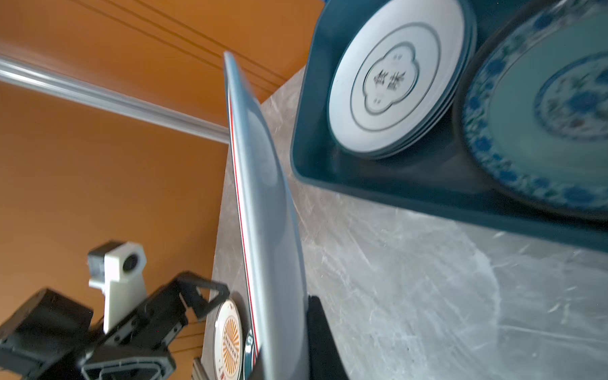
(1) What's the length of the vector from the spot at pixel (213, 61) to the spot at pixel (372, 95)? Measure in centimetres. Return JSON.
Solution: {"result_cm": 40.2}
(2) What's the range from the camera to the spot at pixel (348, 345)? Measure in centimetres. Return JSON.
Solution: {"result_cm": 28.8}
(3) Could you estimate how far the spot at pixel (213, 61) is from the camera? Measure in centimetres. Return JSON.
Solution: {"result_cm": 49.9}
